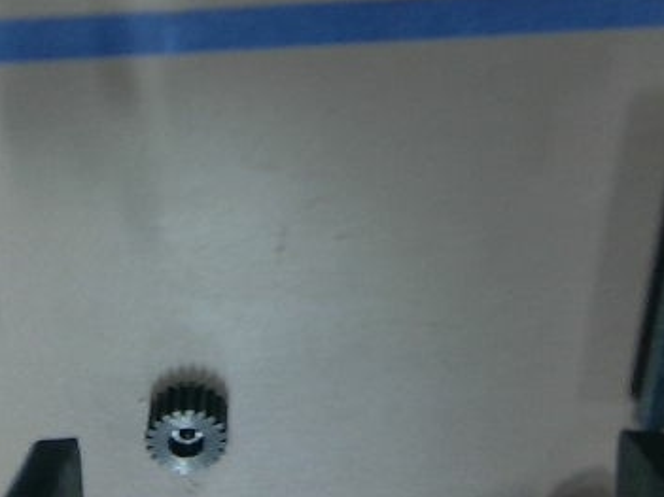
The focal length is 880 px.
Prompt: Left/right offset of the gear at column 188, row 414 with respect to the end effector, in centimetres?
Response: left: 3.5

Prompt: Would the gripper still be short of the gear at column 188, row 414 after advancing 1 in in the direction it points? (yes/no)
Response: Yes

